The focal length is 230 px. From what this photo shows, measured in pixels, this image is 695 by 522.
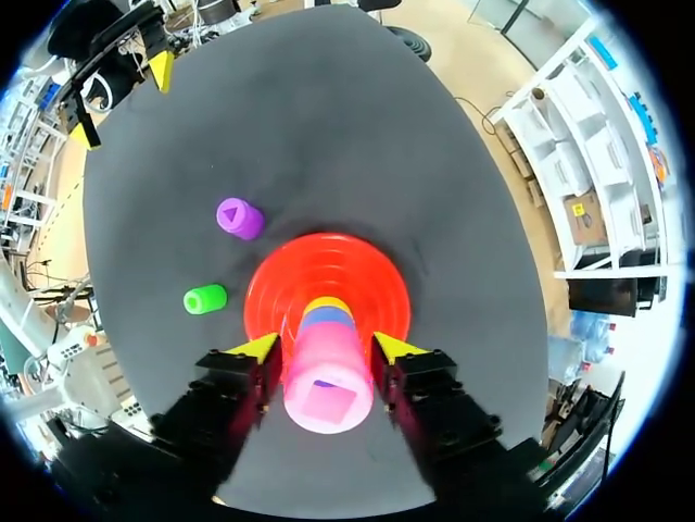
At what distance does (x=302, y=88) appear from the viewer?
0.816 feet

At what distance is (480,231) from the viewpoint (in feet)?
0.789

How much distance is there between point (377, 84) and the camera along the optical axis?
0.250 m

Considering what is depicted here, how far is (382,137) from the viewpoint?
0.246 metres

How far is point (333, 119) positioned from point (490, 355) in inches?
14.24

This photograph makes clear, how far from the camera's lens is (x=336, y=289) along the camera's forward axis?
0.212 meters

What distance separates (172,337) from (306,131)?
1.017 feet

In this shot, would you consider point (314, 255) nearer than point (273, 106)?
Yes

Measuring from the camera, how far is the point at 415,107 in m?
0.249

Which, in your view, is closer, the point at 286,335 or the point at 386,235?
the point at 286,335

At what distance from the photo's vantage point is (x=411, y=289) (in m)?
0.235

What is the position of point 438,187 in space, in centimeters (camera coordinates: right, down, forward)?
(12.2, -7.8, 24.3)

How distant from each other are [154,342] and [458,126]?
51.4 cm

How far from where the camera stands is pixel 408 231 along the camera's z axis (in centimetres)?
24.0

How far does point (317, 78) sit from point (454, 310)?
34.8 centimetres

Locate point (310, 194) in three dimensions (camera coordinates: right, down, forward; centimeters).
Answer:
(-2.6, -6.4, 24.1)

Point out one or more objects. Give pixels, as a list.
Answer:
- pink plastic cylinder (327, 389)

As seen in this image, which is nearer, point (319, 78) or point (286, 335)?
point (286, 335)
